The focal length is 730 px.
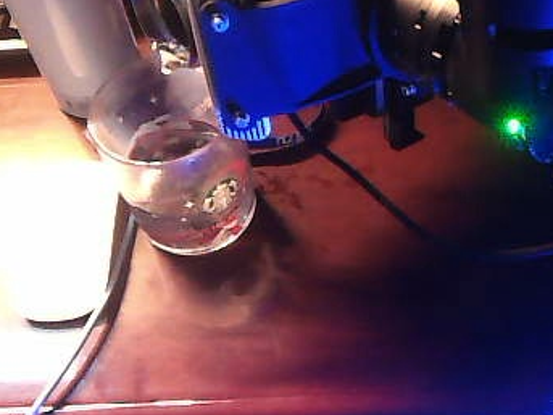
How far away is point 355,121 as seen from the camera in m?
0.498

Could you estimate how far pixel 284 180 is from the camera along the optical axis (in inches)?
18.69

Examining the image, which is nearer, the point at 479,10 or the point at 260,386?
the point at 479,10

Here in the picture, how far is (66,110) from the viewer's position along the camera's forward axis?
52.5 cm

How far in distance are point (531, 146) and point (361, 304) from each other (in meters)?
0.170

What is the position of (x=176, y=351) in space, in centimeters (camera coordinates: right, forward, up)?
(-5.6, 41.4, -8.0)

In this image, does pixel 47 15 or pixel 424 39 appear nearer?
pixel 424 39

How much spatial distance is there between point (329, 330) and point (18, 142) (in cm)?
25.5

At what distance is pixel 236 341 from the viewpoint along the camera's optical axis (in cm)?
41.3

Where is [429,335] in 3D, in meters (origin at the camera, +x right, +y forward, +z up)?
(0.085, 0.401, -0.071)

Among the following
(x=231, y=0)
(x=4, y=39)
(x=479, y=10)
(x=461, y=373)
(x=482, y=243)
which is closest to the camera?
(x=479, y=10)

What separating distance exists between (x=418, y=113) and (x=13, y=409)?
1.005ft

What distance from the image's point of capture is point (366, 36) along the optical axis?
312 millimetres

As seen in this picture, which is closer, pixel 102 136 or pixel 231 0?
pixel 231 0

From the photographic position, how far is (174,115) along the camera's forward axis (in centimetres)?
40.9

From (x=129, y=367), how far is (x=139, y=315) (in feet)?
0.104

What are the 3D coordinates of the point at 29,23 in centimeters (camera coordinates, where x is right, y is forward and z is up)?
(-14.7, 46.1, 11.0)

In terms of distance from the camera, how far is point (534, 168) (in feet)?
1.506

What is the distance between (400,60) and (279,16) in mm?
56

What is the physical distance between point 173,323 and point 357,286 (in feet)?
0.353

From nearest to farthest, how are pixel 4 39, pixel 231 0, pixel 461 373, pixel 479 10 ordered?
pixel 479 10, pixel 231 0, pixel 461 373, pixel 4 39

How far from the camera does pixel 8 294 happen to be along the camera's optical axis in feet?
1.463

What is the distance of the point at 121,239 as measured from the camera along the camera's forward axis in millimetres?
457
